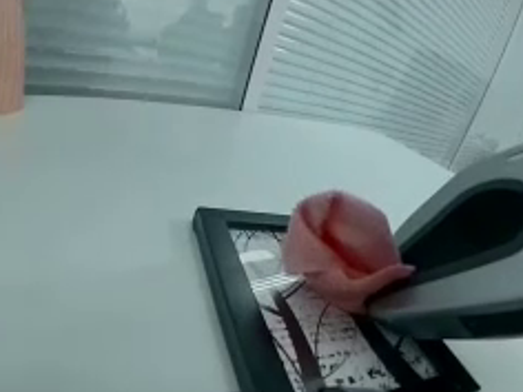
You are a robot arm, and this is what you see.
The pink cloth is approximately 5.3 centimetres in width.
From the lens, the pink cloth is about 14.4 centimetres away.
